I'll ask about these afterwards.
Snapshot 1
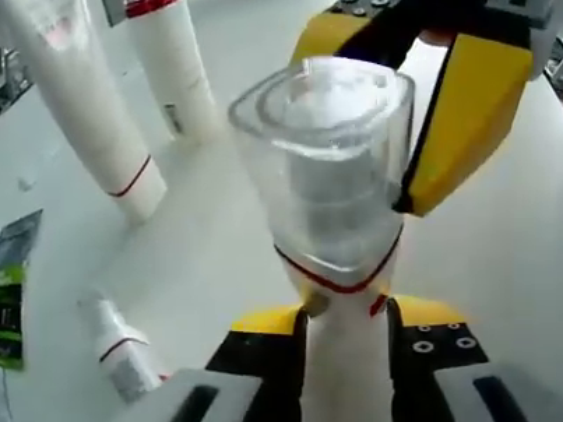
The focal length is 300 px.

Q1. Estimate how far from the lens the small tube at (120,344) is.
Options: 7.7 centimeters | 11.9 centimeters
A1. 11.9 centimeters

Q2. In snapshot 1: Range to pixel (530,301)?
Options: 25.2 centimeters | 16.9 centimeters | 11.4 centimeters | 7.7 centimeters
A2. 11.4 centimeters

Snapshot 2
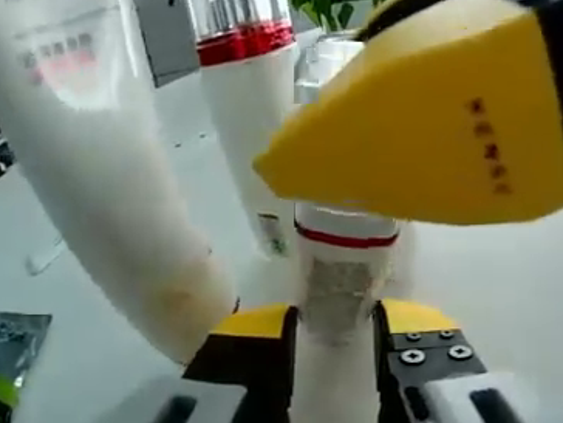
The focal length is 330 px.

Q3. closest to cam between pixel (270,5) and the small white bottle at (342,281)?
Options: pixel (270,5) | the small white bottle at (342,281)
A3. the small white bottle at (342,281)

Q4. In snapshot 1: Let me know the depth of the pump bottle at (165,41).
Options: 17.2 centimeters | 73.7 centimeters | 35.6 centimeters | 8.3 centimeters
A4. 17.2 centimeters

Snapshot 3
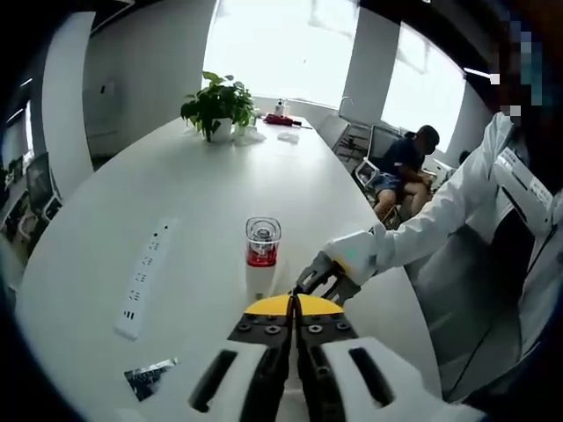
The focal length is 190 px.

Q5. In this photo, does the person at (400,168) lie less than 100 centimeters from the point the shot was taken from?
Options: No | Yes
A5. No

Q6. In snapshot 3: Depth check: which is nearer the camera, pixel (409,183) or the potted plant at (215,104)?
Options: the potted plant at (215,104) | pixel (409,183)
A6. the potted plant at (215,104)

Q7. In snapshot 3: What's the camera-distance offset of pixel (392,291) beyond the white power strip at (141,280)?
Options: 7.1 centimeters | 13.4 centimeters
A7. 7.1 centimeters

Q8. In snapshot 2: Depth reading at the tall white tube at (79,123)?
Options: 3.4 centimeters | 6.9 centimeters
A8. 6.9 centimeters

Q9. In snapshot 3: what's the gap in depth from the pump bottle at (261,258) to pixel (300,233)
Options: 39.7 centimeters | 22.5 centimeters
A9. 22.5 centimeters

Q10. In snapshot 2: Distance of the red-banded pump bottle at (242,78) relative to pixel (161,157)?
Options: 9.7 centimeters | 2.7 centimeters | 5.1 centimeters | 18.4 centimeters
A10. 5.1 centimeters

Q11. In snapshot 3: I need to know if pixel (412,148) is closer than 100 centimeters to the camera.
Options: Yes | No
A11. No

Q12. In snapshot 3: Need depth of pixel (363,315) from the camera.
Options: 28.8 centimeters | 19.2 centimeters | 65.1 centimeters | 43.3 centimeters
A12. 28.8 centimeters

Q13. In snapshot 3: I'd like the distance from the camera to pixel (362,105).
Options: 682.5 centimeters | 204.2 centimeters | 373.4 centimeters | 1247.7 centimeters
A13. 204.2 centimeters

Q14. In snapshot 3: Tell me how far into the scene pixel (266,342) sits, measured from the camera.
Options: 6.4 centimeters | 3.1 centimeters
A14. 6.4 centimeters

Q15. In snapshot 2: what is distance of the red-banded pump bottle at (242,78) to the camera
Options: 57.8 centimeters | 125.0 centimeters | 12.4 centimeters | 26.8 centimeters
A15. 12.4 centimeters

